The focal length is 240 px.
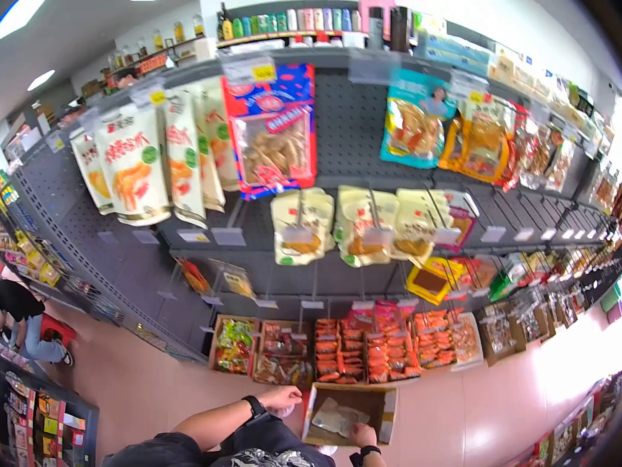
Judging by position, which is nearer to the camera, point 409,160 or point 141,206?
point 141,206

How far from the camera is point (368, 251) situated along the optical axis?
63.8 centimetres

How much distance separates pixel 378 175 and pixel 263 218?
14.40 inches

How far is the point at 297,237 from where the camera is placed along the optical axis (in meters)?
0.625

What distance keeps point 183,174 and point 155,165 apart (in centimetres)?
9.2

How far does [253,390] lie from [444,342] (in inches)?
44.43

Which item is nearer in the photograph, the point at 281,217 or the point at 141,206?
the point at 141,206

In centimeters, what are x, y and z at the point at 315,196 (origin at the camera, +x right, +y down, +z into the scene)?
(1.1, -8.8, 57.2)

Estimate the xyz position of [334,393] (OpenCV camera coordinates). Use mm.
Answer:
(116, 699, 872)

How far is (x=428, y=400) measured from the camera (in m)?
1.140

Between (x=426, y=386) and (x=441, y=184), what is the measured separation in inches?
51.73

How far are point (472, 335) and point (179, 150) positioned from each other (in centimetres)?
186.4

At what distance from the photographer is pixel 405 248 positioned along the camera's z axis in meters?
0.652

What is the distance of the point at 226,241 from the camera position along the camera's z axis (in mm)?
467

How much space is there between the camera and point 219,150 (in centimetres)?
42.8

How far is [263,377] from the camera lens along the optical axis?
44.44 inches

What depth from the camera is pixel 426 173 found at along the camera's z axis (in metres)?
0.594

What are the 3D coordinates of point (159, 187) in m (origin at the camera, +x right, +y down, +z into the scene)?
(-0.301, -0.094, 0.401)

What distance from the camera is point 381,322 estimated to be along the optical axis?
3.478 feet

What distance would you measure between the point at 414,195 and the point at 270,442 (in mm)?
701
